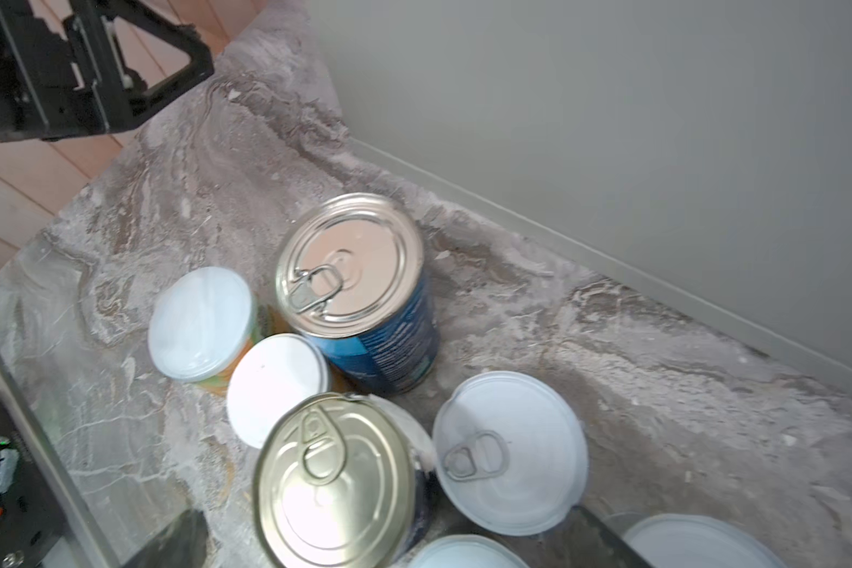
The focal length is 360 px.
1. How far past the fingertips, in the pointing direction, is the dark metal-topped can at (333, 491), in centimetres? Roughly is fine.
I'd say 5 centimetres.
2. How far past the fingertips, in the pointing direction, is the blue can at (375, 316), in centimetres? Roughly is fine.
I'd say 10 centimetres.
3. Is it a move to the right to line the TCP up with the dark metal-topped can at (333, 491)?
No
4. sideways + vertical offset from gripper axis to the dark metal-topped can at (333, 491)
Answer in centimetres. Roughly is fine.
It's 2 centimetres to the left and 4 centimetres down.
